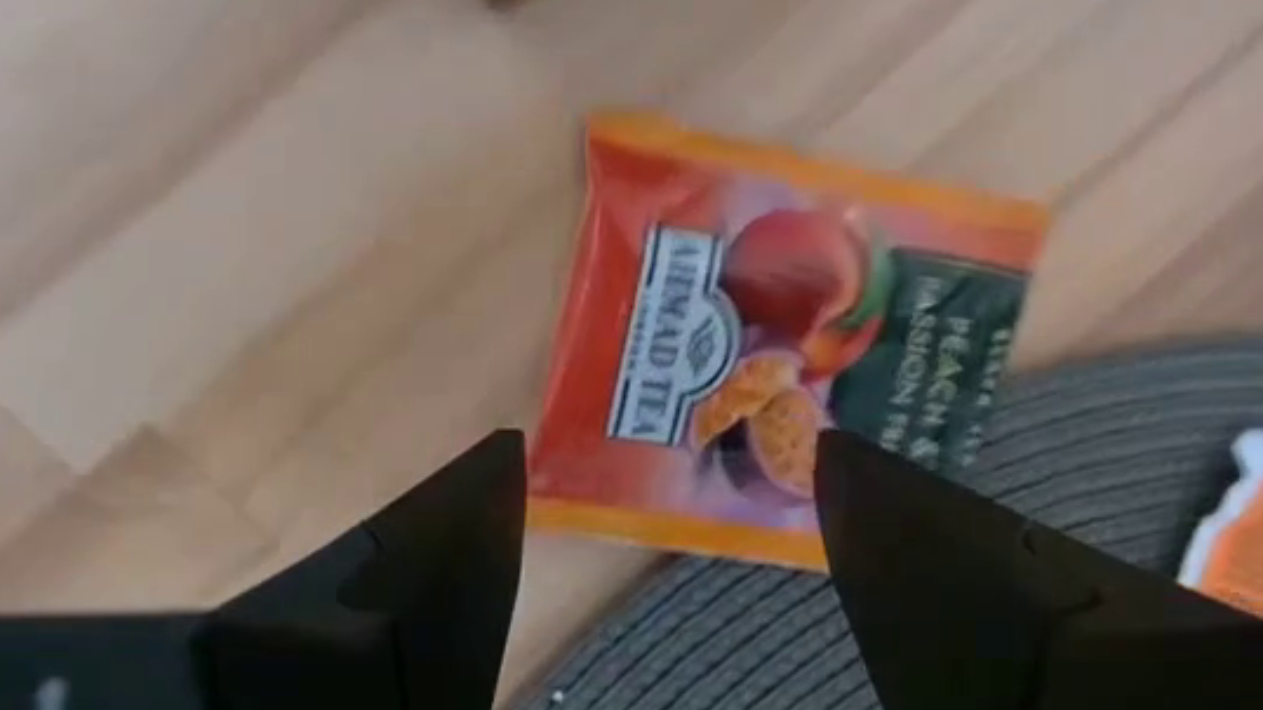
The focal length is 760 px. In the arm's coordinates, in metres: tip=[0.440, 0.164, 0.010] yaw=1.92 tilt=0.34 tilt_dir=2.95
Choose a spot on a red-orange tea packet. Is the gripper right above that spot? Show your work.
Red-orange tea packet: at (789, 365)
Going straight down, the gripper lands at: (659, 453)
Error right in the picture ≈ 0.021 m
Error up in the picture ≈ 0.014 m
Picture right, in the arm's axes = (cos(yaw), sin(yaw)) = (cos(1.92), sin(1.92)) = (-0.342, 0.940)
Picture up, in the arm's axes = (-sin(yaw), cos(yaw)) = (-0.940, -0.342)
Move = error right × picture right + error up × picture up = 0.021 × (-0.342, 0.940) + 0.014 × (-0.940, -0.342) = (-0.020, 0.015) m
Target = tip + move = (0.440, 0.164) + (-0.020, 0.015) = (0.420, 0.179) m
Length of the move = √((-0.020)² + 0.015²) = 0.025 m
Lined up (within 0.02 m)? 0.025 ≥ 0.02, so no
